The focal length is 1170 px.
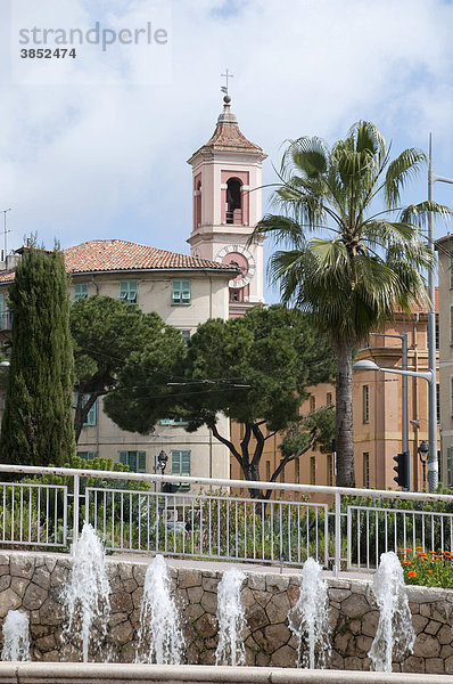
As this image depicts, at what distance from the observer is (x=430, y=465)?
3117 cm

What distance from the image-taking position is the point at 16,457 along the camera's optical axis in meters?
18.4

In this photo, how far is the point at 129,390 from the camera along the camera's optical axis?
51.4 meters

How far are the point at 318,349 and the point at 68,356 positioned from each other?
3240cm

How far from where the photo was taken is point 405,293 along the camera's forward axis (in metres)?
22.7

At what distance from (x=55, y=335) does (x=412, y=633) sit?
29.2 feet

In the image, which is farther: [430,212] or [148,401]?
[148,401]

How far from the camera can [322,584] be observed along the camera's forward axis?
41.4 feet

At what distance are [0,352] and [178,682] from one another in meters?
52.7

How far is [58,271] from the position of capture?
65.7 ft

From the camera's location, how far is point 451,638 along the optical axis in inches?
490

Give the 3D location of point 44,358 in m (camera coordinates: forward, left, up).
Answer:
(18.98, 2.94, -0.27)

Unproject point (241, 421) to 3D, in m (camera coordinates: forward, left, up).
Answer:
(49.69, -0.65, -3.35)

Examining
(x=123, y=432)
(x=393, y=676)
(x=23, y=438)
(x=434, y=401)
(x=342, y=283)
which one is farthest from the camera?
(x=123, y=432)

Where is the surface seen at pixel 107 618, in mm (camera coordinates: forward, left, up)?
(12742, 1292, -2998)

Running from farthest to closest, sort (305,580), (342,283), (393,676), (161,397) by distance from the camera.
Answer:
(161,397) → (342,283) → (305,580) → (393,676)

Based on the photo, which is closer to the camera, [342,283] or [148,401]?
[342,283]

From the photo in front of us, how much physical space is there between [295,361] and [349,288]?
27.3m

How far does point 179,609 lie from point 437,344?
53378 millimetres

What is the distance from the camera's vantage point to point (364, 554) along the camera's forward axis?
13617 millimetres

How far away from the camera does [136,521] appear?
13.7 metres

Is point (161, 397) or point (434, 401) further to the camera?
point (161, 397)

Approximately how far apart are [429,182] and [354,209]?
926 centimetres
